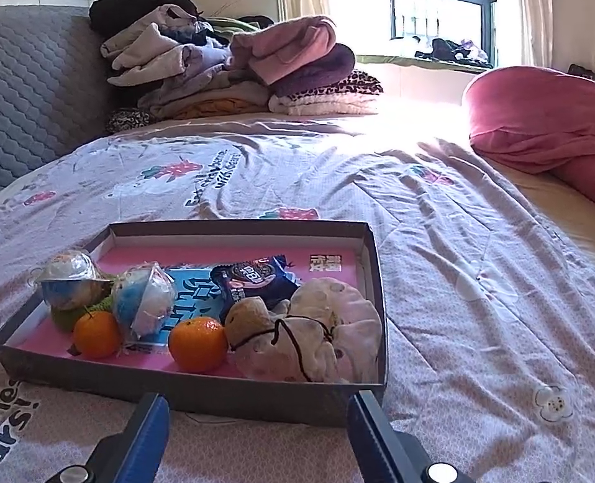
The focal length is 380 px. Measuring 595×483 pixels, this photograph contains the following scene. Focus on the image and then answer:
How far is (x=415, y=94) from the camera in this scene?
2.640 m

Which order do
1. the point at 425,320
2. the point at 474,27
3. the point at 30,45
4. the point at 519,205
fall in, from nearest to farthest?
the point at 425,320 → the point at 519,205 → the point at 30,45 → the point at 474,27

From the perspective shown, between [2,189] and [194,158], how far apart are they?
527 millimetres

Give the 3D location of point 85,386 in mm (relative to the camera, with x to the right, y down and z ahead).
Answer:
(-147, 97, 220)

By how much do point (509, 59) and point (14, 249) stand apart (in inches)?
127.72

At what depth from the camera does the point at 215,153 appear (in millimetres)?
739

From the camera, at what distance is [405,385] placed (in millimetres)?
232

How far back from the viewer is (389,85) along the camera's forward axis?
2639 millimetres

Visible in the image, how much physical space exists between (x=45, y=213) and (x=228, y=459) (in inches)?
21.51

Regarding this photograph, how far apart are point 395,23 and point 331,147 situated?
117.77 inches

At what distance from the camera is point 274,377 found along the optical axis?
0.220m

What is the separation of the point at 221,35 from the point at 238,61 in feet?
1.292

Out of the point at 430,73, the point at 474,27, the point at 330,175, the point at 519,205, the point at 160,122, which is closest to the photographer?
the point at 519,205

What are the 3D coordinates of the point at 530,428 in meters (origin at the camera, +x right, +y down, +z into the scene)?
(0.154, 0.111, 0.190)

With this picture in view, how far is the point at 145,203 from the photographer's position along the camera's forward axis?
535 millimetres

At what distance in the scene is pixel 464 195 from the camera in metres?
0.545

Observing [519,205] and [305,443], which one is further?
[519,205]

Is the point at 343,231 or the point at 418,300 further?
the point at 343,231

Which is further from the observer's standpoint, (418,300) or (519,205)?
(519,205)

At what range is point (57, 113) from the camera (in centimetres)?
101.3

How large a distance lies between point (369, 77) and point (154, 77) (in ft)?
2.445

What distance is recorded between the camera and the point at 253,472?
0.177m

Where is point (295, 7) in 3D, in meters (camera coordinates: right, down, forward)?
(0.025, -1.626, 2.279)
